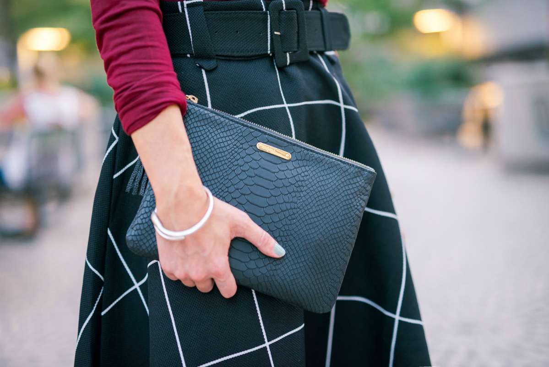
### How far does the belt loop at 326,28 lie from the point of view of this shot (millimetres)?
Estimated at 796 mm.

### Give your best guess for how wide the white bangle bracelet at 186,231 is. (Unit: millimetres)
I'd estimate 64 mm.

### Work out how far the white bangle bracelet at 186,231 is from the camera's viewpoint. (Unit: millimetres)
Maybe 595 mm.

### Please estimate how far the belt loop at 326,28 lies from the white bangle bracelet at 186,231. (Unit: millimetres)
It comes to 377 mm.

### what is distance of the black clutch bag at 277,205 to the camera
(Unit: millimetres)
The depth is 635 mm.

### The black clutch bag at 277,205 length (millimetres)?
240 mm end to end.

